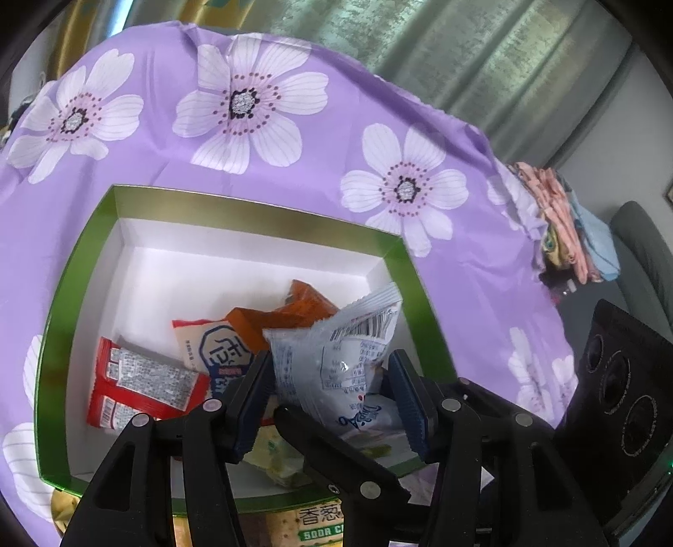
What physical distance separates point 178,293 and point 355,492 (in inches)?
7.50

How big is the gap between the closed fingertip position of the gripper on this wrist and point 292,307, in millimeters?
56

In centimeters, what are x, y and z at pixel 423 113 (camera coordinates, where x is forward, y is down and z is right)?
(32.0, -27.1, 13.9)

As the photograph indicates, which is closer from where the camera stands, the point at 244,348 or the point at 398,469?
the point at 398,469

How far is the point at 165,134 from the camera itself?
0.894ft

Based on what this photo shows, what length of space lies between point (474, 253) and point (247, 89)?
0.478m

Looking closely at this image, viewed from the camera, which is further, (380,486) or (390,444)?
(390,444)

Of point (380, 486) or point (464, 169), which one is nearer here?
point (380, 486)

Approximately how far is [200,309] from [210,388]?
68mm

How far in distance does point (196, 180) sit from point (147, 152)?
0.107 m

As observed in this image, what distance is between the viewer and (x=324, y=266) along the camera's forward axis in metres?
0.264

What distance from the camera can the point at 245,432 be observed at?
72 mm

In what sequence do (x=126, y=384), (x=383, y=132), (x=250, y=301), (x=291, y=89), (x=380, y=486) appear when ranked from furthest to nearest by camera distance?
(x=383, y=132) → (x=291, y=89) → (x=250, y=301) → (x=126, y=384) → (x=380, y=486)

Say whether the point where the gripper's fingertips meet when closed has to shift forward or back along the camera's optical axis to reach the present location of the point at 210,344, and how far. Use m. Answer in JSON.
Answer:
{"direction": "forward", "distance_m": 0.036}

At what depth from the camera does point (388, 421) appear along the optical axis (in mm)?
98

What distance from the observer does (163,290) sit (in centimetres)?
17.9

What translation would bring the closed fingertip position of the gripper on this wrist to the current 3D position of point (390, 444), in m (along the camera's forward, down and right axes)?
(0.004, 0.061, 0.035)

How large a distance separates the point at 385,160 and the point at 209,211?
1.003 feet

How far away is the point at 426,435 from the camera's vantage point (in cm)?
6.8

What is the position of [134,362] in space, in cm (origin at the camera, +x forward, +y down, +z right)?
(12.8, 4.9, -13.1)

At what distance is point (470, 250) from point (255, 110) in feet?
1.443

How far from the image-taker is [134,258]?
178 millimetres

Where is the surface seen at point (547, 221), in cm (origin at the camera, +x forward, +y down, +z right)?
(48.6, -17.0, 55.3)

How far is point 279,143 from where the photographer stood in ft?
1.084

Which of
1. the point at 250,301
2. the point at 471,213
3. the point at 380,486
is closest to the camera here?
the point at 380,486

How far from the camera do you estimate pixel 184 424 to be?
0.224 feet

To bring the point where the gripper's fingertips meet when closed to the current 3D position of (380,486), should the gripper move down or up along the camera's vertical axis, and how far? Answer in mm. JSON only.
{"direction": "down", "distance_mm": 29}
